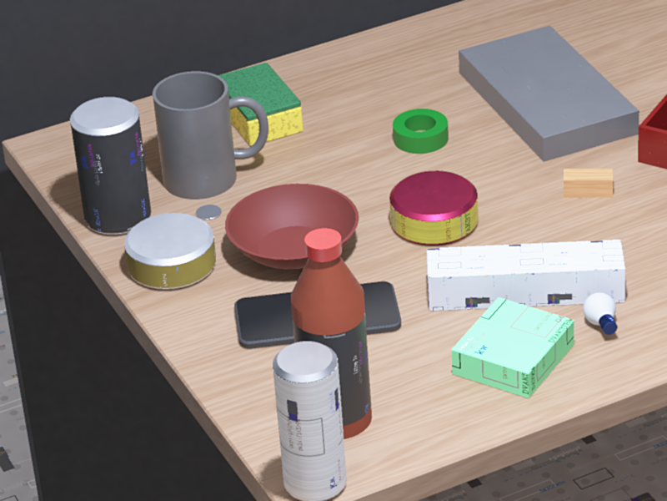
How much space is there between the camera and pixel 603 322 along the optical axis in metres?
2.192

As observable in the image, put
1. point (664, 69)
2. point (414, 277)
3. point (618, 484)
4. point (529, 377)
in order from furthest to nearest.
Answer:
point (618, 484)
point (664, 69)
point (414, 277)
point (529, 377)

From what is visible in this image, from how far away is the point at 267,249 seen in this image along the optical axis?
2344 mm

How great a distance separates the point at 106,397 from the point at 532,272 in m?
0.766

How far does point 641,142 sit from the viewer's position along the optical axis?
7.938ft

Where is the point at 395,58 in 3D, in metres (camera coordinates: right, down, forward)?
(0.067, -0.207, 2.631)

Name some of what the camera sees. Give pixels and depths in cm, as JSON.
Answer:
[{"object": "can", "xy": [170, 251], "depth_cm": 229.6}]

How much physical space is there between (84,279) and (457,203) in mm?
568

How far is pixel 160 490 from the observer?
115.80 inches

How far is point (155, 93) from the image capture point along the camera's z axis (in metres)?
2.401

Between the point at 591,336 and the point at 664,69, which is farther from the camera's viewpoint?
the point at 664,69

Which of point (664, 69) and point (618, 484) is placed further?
point (618, 484)

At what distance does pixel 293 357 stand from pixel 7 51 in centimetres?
69.8

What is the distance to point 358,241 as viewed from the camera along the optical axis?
7.715ft

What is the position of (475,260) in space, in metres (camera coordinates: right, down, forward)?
(0.130, 0.010, 2.246)

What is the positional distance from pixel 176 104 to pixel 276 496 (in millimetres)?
537

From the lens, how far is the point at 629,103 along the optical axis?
2472 millimetres

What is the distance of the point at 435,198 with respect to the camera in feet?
7.683
